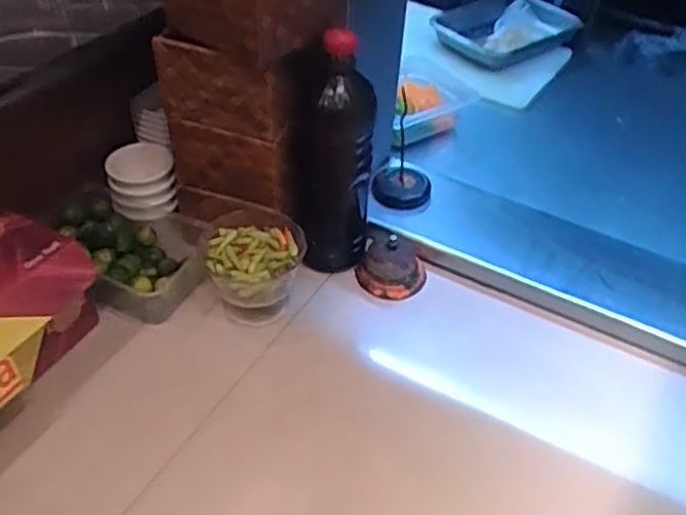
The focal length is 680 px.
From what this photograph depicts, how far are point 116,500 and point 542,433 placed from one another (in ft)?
1.414

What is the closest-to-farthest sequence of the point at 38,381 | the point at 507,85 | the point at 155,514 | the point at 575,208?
1. the point at 155,514
2. the point at 38,381
3. the point at 575,208
4. the point at 507,85

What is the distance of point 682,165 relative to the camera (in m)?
1.003

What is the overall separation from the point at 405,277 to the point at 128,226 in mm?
294

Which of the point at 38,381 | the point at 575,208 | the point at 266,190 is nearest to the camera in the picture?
the point at 38,381

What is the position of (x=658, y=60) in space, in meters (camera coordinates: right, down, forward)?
(0.852, -0.532, 1.839)

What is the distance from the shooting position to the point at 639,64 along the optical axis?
1838 millimetres

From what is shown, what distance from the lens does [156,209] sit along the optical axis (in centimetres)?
74.1

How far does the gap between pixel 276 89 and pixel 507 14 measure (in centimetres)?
75.2

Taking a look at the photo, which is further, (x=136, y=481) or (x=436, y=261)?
(x=436, y=261)

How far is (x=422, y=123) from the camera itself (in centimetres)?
100.4

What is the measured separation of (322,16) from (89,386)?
398mm

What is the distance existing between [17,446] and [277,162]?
342 mm

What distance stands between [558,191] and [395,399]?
48.7 centimetres

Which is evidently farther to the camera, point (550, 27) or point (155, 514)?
point (550, 27)

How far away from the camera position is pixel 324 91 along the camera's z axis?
2.091ft

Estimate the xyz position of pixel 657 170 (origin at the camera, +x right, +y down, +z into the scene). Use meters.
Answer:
(0.460, -0.127, 0.997)

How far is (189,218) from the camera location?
71.8cm

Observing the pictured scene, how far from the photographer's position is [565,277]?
726mm

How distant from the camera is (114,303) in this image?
63.8 cm

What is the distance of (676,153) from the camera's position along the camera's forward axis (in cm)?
102.4

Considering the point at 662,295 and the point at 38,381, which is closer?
the point at 38,381

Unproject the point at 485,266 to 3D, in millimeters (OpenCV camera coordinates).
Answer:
(147, 9, 706)
